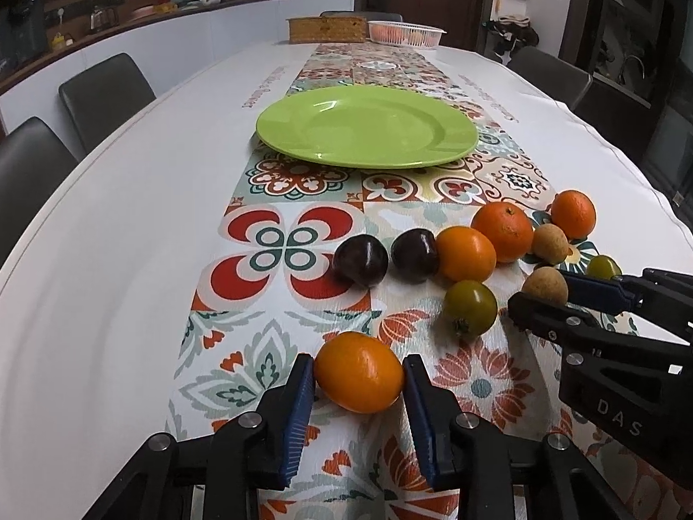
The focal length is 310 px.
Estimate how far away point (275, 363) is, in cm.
13.7
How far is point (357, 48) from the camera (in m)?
0.695
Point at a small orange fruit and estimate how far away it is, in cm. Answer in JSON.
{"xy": [357, 369], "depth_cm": 10.3}
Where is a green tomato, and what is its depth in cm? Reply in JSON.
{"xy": [469, 303], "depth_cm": 13.5}
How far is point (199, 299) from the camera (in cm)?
15.8
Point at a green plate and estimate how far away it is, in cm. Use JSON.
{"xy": [362, 126], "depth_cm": 28.7}
